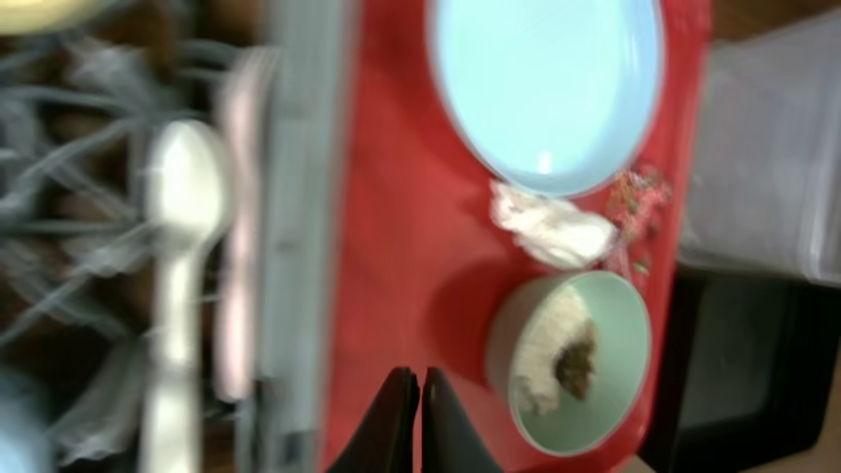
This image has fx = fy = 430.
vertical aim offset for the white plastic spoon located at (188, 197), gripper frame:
1.1 centimeters up
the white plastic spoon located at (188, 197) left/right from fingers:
9.4 centimeters left
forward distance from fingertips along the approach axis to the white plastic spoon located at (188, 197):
9.1 centimeters
